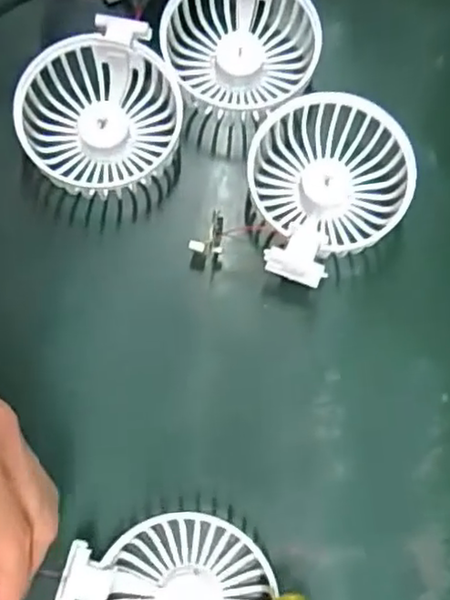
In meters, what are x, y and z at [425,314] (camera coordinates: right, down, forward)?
(0.114, 0.008, 0.358)

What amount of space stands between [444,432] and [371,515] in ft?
0.20

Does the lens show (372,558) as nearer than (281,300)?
Yes

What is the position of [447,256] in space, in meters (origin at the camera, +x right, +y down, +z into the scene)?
(0.130, -0.025, 0.368)

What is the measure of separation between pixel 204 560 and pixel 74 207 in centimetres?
20.7

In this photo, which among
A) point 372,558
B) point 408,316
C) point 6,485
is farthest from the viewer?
point 408,316

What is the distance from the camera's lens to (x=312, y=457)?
336 mm

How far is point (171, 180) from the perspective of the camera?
1.255 feet

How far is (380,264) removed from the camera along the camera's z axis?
36.3cm

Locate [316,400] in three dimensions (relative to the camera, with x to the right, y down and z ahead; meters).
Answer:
(0.050, 0.055, 0.345)

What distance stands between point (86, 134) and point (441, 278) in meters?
0.22

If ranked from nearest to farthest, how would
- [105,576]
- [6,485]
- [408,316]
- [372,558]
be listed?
[6,485] < [105,576] < [372,558] < [408,316]

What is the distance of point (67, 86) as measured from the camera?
1.233ft

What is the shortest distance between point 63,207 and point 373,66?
20.5 cm

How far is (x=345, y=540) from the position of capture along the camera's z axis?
32.6 cm

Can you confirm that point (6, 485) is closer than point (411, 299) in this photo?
Yes

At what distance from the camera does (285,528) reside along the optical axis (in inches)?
12.85

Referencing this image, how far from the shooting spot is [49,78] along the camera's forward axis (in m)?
0.36

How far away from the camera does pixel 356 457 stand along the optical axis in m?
0.34

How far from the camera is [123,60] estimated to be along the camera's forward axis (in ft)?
1.22

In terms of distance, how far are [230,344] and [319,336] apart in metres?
0.05

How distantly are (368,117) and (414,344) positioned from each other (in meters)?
0.13

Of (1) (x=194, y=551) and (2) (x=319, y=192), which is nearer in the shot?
(1) (x=194, y=551)
